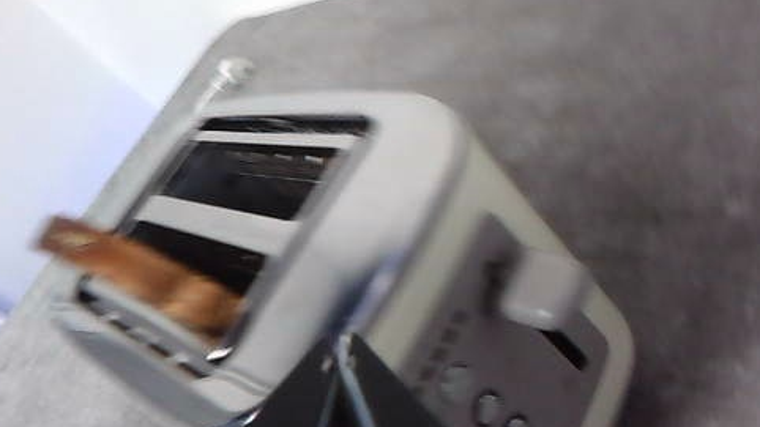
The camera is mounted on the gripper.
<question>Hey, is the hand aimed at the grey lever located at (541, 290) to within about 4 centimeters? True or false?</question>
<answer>False.</answer>
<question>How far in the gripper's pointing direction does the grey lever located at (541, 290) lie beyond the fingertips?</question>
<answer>Around 10.7 centimeters.</answer>
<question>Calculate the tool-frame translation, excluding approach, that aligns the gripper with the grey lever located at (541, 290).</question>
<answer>Right: 6.6 centimeters, down: 3.6 centimeters.</answer>
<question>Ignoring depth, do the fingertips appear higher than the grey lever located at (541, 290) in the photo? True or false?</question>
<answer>False.</answer>
